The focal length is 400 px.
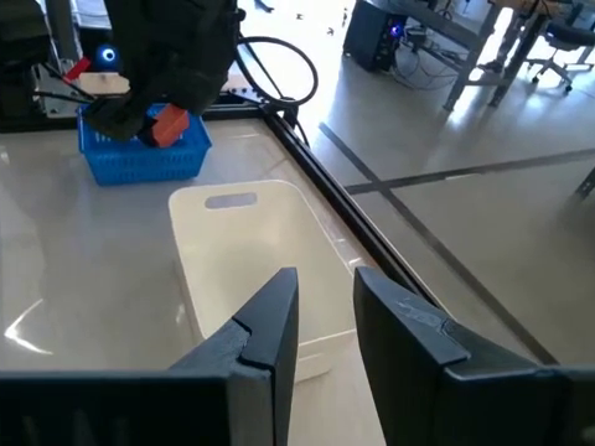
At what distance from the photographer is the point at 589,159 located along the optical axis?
2.878 metres

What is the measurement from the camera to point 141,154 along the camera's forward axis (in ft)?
1.555

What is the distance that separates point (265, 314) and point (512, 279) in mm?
1946

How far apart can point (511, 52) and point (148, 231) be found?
3.773 metres

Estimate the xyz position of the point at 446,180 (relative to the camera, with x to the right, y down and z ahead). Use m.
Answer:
(0.846, -0.242, 2.289)

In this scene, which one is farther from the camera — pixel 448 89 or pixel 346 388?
pixel 448 89

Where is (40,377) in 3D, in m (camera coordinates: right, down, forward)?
(-0.023, 0.014, 0.036)

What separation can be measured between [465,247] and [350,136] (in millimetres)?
965

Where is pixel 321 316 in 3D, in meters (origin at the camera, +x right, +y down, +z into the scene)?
(0.024, 0.092, 0.399)

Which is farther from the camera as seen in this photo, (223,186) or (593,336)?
(593,336)

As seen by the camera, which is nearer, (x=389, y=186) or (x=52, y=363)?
(x=52, y=363)

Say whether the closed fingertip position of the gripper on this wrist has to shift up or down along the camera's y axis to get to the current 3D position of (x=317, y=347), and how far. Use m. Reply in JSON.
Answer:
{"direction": "down", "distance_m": 0.077}

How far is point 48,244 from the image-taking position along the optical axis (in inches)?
16.18

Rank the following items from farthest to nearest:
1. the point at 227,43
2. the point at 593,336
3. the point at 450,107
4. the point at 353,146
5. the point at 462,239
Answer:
the point at 450,107 > the point at 353,146 > the point at 462,239 > the point at 593,336 > the point at 227,43

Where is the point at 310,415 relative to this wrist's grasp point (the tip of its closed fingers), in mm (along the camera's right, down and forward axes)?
(1, 144, 230)

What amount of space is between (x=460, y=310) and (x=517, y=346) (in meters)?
0.230

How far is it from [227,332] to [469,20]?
143.05 inches

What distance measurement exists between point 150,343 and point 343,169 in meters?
1.878

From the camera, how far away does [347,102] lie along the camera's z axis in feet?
9.186

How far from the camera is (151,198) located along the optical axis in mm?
494

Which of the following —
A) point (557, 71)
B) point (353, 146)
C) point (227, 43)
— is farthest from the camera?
point (557, 71)

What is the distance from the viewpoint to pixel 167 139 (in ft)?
1.571

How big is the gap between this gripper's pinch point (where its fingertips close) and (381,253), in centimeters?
39.3

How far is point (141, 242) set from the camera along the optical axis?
1.439ft

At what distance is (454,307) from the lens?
157.7 centimetres

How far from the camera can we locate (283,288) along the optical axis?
0.091 meters

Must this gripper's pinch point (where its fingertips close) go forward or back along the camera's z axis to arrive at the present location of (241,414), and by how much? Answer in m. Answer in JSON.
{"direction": "back", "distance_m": 0.071}
